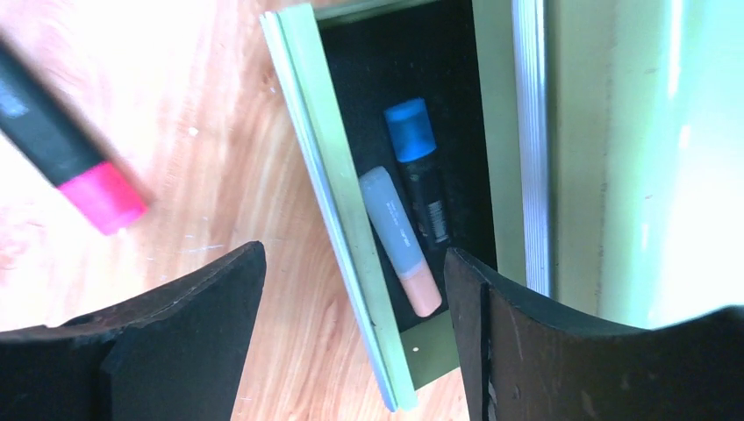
Question: If you read the photo like a line of Hebrew text, does the pink-capped black marker at pixel 42,131 come before or after the middle?
Answer: after

Question: Scanning the picture left to right like English text, which would you reach first, the pink-capped black marker at pixel 42,131 or the blue-capped marker at pixel 406,116?
Answer: the pink-capped black marker

